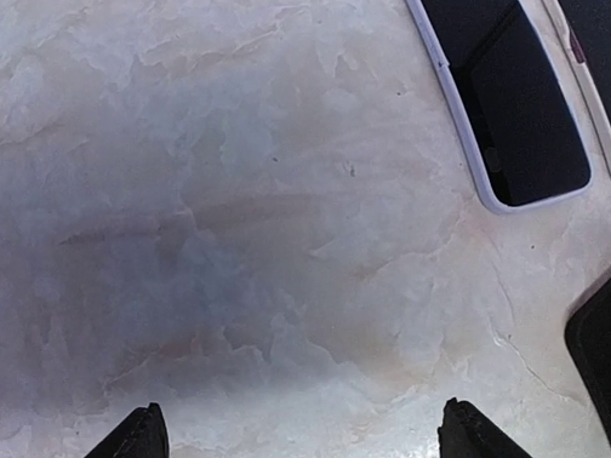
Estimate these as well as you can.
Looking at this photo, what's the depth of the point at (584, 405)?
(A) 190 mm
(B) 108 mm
(A)

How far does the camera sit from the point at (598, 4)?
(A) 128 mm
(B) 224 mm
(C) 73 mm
(B)

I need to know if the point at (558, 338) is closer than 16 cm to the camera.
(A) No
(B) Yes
(A)

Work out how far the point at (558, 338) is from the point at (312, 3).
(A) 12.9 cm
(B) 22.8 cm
(B)

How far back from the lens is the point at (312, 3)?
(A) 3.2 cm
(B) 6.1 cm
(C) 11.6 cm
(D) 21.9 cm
(D)

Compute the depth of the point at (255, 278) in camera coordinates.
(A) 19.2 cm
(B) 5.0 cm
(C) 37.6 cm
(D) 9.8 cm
(A)

